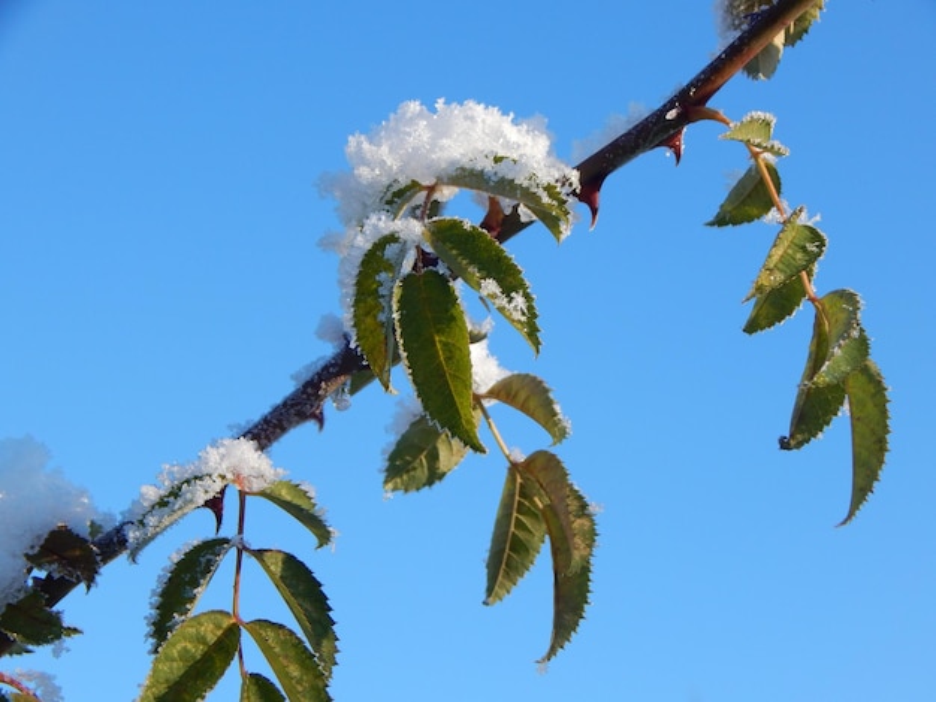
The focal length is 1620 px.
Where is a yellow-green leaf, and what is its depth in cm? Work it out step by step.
Pixel: (437, 351)
Edges: (416, 274), (474, 450)
Size in pixels = √((474 - 416)² + (450 - 274)²) = 185 px
Actual size ≈ 3.0 cm
Depth = focal length × actual size / size in pixels = 1620 × 3.0 / 185 = 26.3 cm
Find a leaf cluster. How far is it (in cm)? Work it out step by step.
Pixel: (832, 318)
Edges: (739, 124), (870, 492)
Size in pixels = √((870 - 739)² + (492 - 124)²) = 391 px
Actual size ≈ 7.6 cm
Depth = focal length × actual size / size in pixels = 1620 × 7.6 / 391 = 31.5 cm
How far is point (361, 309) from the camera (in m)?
0.26
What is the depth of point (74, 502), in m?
0.29
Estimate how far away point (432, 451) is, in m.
0.32
